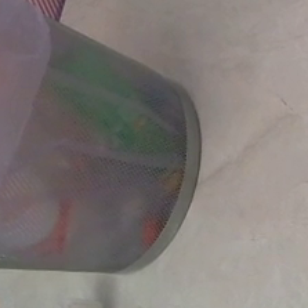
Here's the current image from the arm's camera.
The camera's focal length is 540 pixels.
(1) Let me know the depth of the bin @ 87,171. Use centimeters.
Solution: about 44.0 centimeters
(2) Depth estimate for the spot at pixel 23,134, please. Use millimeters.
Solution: about 386 millimeters
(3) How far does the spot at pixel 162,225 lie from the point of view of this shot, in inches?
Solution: about 19.9 inches
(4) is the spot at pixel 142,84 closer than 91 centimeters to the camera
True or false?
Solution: true
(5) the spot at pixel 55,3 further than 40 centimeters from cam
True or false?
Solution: true
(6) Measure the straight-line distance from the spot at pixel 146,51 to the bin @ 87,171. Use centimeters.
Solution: about 24.7 centimeters
